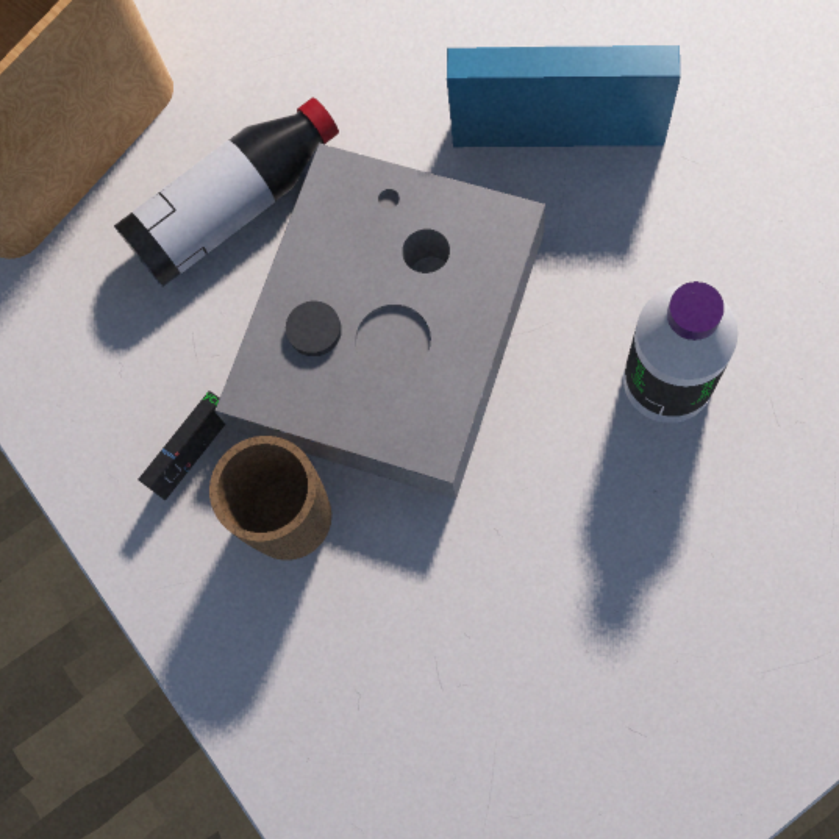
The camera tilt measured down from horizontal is 73°.
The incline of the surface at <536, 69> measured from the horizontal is 2°.
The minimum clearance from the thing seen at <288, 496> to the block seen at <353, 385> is 1.3 centimetres.
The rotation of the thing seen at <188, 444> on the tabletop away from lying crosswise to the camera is 54°.
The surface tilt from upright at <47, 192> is 0°.
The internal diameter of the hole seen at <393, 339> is 4.8 centimetres.
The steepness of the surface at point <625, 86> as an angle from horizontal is 90°.
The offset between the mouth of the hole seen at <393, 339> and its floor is 0.5 centimetres.
